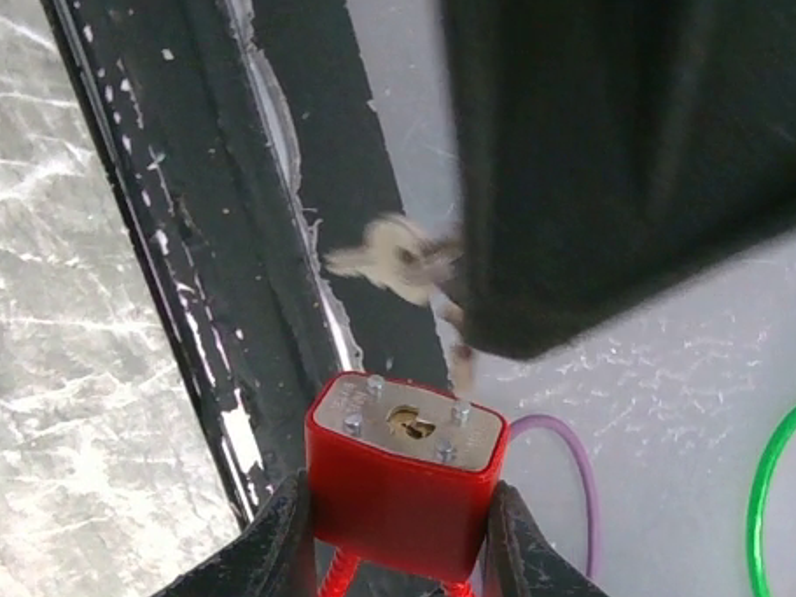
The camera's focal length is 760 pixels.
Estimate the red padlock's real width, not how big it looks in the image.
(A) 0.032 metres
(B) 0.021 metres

A

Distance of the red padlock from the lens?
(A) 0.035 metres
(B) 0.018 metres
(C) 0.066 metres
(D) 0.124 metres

D

